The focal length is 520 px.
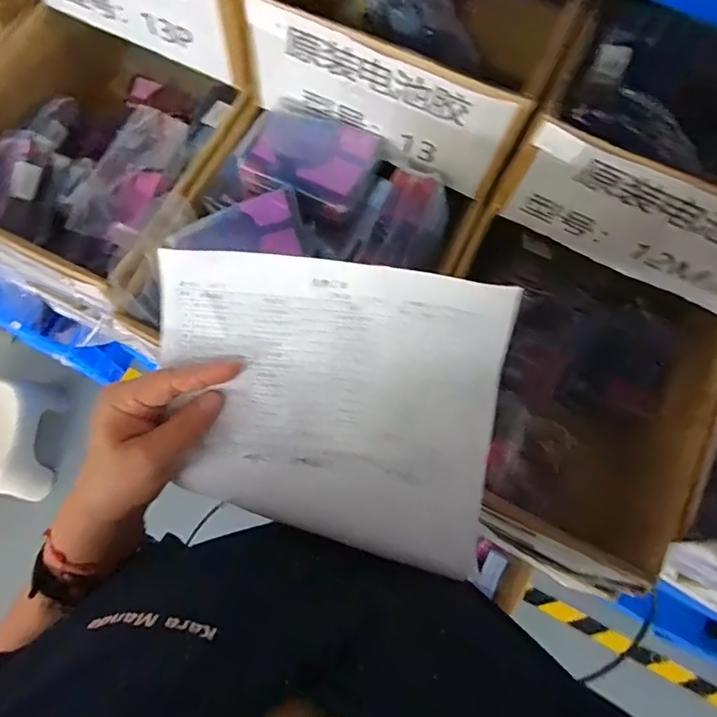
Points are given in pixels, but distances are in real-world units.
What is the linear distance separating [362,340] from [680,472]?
26.5cm

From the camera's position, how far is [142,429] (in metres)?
0.321

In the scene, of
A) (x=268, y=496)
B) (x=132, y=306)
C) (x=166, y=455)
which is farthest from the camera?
(x=132, y=306)

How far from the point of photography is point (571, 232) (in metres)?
0.425

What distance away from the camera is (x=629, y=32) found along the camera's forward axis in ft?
1.346

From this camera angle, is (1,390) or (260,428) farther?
(1,390)

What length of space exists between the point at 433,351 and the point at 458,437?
0.059 meters

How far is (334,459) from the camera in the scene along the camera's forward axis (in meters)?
0.356

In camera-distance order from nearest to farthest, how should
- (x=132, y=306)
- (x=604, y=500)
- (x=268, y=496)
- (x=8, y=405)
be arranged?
1. (x=268, y=496)
2. (x=132, y=306)
3. (x=604, y=500)
4. (x=8, y=405)

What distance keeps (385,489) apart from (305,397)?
8.4 centimetres

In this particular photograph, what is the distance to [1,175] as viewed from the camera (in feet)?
1.461

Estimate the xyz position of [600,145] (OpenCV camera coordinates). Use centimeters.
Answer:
(15.4, -13.6, 34.6)

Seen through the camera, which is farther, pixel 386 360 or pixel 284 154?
pixel 284 154

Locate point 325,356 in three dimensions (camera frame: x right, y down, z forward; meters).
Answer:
(-0.022, -0.001, 0.337)

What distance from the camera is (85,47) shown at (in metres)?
0.509

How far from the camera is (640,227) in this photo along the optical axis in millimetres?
390

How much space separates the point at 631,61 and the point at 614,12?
39mm

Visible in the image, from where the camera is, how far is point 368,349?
33.7 centimetres

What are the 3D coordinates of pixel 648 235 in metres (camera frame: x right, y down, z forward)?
(0.210, -0.089, 0.396)

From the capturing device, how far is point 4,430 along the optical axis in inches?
48.66

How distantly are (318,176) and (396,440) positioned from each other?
21.9 cm

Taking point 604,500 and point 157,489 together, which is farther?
point 604,500

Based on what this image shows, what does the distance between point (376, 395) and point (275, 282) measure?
0.098 meters
